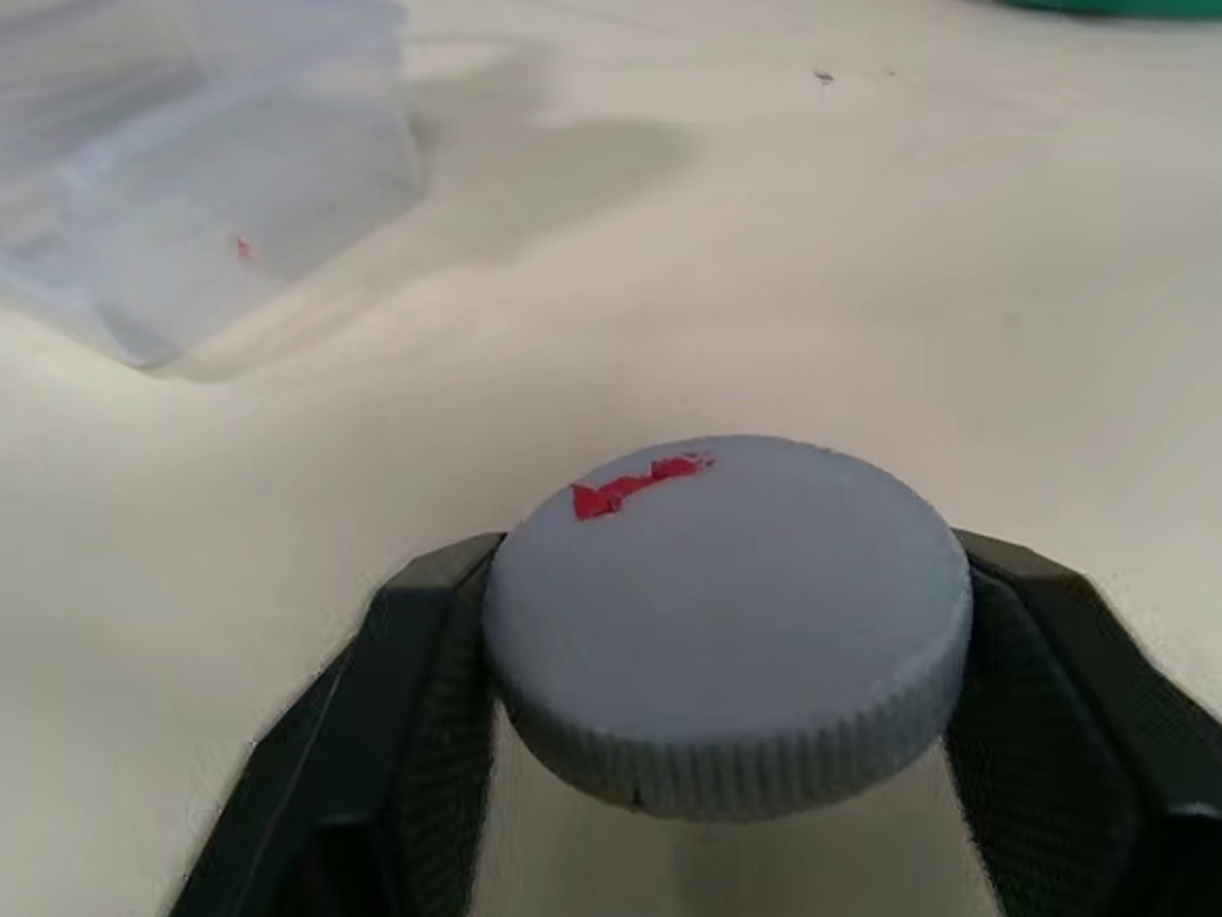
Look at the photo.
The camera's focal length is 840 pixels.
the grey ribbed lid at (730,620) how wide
45 mm.
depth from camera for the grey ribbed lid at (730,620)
75 mm.
